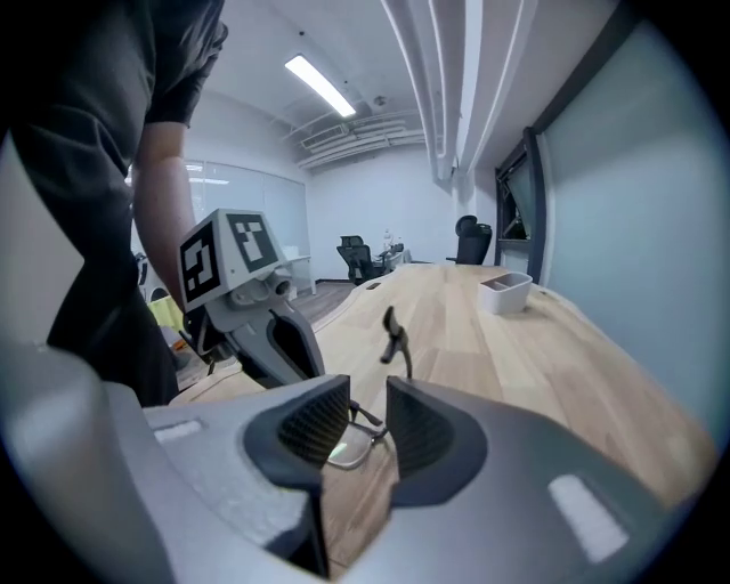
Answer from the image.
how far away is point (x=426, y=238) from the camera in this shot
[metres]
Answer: 3.132 m
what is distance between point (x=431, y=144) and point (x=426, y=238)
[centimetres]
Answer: 175.5 cm
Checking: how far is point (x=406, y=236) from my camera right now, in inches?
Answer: 128.1 in
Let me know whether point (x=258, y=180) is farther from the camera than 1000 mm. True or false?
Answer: True
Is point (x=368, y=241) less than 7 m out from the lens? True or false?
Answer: True
